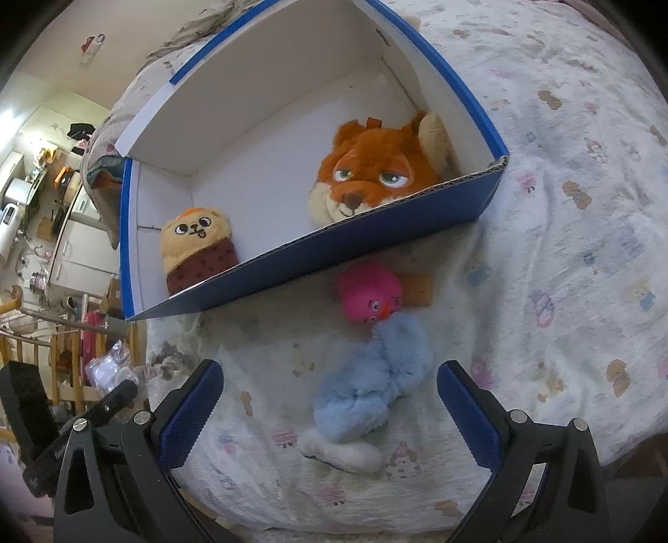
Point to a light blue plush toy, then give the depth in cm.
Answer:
[372,384], 15.1 cm

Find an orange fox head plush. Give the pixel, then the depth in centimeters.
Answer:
(376, 167), 16.5 centimeters

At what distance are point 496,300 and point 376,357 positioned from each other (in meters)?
0.092

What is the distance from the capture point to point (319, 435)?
15.8 cm

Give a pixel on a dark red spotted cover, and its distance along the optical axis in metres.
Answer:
(204,268), 0.250 metres

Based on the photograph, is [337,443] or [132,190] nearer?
[337,443]

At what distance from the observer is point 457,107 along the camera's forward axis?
3.60 inches

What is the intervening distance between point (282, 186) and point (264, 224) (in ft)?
0.149

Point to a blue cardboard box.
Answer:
[334,247]

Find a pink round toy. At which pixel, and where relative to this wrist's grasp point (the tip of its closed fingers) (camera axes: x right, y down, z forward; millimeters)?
[370, 297], offset (24, -32, 35)

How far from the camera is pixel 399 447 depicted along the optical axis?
15.9 cm

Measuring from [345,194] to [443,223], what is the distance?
0.069 meters

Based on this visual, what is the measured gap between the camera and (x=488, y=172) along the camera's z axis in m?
0.079

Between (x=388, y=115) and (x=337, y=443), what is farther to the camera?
(x=388, y=115)

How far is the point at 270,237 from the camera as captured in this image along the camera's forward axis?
0.837 ft

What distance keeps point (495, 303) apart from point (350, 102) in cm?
23.8

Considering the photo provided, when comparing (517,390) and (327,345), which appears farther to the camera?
(327,345)

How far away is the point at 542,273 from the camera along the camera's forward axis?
0.136 metres

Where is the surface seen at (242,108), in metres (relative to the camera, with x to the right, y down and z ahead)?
(-0.108, -0.219, 0.240)

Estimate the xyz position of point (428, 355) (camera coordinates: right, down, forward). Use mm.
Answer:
(63, 43, 155)

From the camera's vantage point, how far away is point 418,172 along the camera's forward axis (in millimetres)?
162

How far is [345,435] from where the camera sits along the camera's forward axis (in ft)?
0.490
